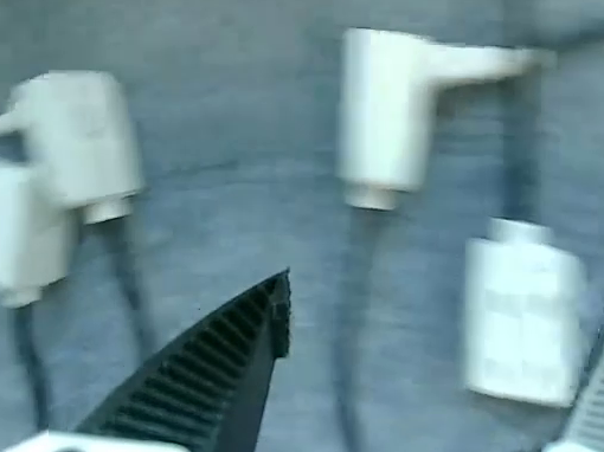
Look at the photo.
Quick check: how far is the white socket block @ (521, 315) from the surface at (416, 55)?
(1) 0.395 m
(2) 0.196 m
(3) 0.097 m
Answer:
3
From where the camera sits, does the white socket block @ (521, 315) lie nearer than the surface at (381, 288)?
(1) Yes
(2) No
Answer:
1
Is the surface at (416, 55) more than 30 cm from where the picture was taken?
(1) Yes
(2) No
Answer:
2
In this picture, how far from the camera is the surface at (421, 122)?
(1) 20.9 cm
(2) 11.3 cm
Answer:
1
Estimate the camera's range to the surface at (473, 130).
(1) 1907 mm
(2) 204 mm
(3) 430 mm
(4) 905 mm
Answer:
2
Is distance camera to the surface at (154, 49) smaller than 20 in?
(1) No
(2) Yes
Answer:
2
